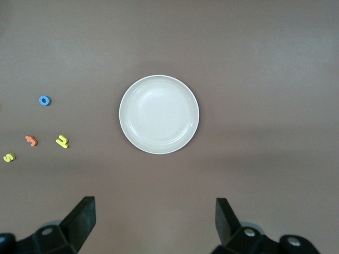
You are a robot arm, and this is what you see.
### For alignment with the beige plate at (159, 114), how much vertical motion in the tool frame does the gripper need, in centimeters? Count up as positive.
5.2

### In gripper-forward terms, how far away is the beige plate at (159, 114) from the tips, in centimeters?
37.3

